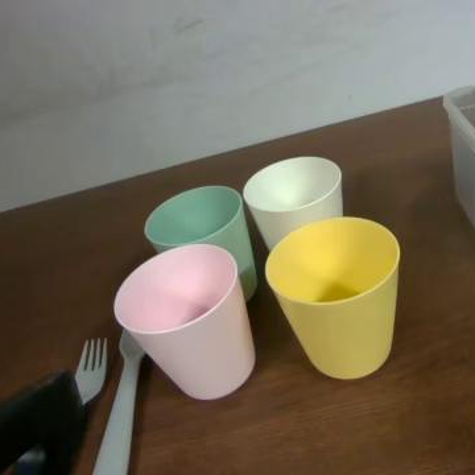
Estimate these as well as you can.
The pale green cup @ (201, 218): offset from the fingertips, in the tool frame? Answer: Left 7.8 centimetres, down 7.4 centimetres, forward 26.6 centimetres.
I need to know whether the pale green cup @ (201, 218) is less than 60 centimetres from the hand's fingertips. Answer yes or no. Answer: Yes.
